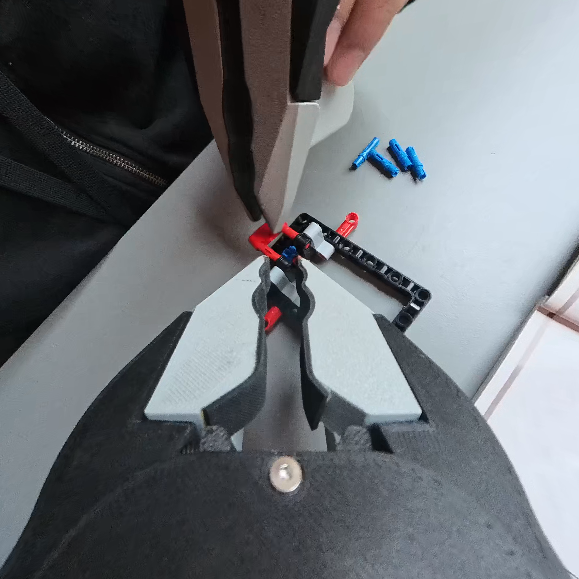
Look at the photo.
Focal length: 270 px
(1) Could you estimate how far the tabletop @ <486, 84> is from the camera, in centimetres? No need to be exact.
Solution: Approximately 18 centimetres
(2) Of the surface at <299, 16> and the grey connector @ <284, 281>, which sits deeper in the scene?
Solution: The grey connector @ <284, 281>
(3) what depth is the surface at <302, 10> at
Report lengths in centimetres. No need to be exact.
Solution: Approximately 8 centimetres
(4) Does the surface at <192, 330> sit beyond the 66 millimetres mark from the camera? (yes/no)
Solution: Yes
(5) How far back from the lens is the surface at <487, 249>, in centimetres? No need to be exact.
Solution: Approximately 15 centimetres
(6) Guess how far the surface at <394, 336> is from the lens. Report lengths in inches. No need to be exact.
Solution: Approximately 3 inches
